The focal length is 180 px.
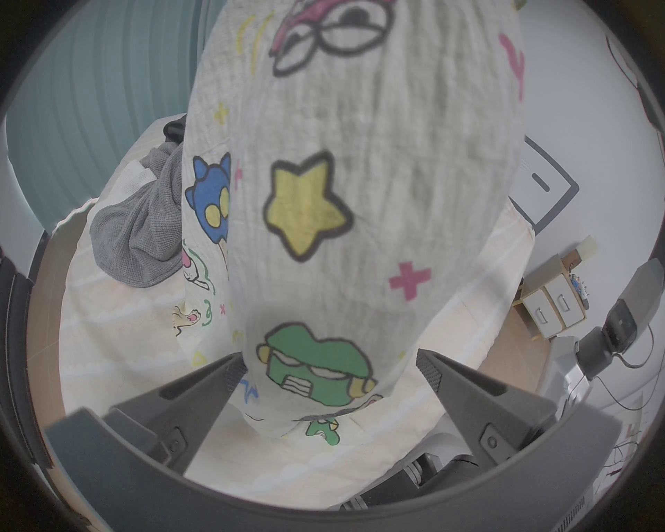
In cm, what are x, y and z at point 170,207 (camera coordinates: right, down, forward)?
(-18.7, -6.7, 15.7)

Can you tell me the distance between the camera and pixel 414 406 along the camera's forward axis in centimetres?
16.4

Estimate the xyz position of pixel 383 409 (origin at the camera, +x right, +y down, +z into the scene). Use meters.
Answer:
(0.056, 0.157, 0.158)

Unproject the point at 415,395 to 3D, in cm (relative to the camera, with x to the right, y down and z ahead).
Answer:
(10.0, 15.4, 17.2)

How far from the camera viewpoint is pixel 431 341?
0.22 meters

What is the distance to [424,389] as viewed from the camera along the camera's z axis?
6.99 inches

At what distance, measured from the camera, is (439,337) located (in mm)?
223

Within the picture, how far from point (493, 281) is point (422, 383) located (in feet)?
1.08

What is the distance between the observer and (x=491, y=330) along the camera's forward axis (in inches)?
10.16

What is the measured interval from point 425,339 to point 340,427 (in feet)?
0.51

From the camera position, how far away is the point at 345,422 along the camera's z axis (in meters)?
0.14

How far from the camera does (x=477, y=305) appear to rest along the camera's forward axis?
10.93 inches

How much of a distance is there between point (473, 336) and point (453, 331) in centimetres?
5.1

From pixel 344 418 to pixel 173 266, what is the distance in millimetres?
279

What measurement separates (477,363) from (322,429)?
0.26m

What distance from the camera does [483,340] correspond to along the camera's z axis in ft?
0.78

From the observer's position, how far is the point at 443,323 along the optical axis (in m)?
0.24
